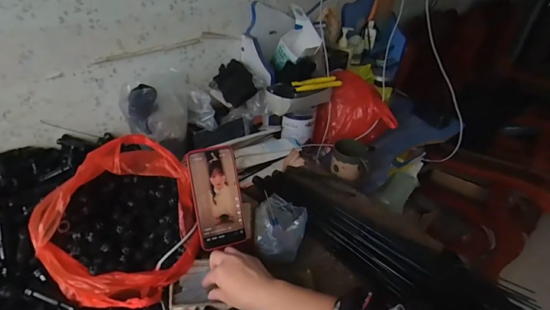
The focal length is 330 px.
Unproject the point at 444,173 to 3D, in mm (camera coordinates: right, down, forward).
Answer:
(759, 83, 1493)

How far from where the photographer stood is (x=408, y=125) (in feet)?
3.773

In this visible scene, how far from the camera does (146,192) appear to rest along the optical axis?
2.022 ft

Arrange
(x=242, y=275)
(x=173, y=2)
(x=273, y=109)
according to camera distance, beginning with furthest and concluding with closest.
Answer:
(x=273, y=109) > (x=173, y=2) > (x=242, y=275)

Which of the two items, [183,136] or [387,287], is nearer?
[387,287]

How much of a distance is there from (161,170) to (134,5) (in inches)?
14.82

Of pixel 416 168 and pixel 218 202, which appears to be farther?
pixel 416 168

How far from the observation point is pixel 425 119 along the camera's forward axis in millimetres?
1183

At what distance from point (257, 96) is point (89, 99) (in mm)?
413

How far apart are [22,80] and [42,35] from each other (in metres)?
0.094

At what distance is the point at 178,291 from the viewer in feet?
1.726

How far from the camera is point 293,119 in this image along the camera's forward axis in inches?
35.86

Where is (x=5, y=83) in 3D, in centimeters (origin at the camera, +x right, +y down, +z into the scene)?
(-49.5, -13.1, 61.3)

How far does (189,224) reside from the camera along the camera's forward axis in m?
0.545

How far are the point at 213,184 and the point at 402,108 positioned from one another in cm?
89.8

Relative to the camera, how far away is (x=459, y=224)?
4.750 feet

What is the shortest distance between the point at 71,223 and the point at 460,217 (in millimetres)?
1427

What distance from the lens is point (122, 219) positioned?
1.847ft

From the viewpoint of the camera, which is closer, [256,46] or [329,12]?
[256,46]

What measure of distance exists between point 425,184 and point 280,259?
1.086m

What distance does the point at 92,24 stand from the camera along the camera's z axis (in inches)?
26.02

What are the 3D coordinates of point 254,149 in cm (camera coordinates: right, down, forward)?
(-5.3, -1.4, 85.8)

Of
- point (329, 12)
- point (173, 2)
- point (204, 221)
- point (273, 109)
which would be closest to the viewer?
point (204, 221)
